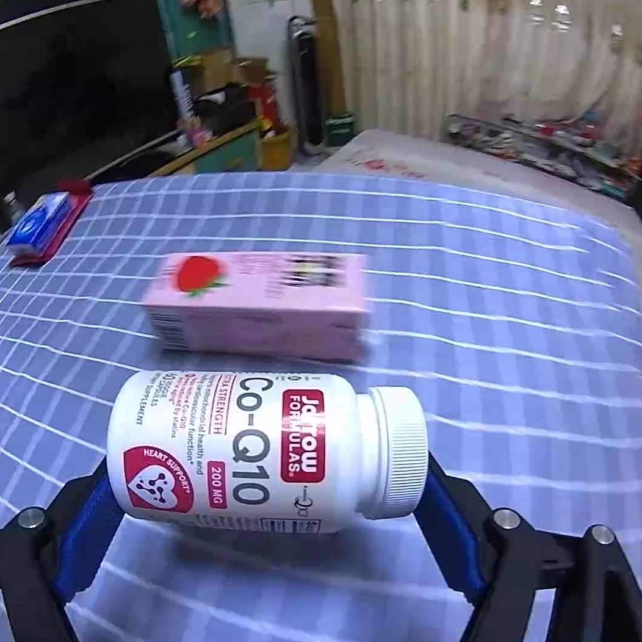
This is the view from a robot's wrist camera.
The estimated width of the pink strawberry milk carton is 6 centimeters.
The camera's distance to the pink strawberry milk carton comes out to 18 centimeters.
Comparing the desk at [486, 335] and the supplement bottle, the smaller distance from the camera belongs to the supplement bottle.
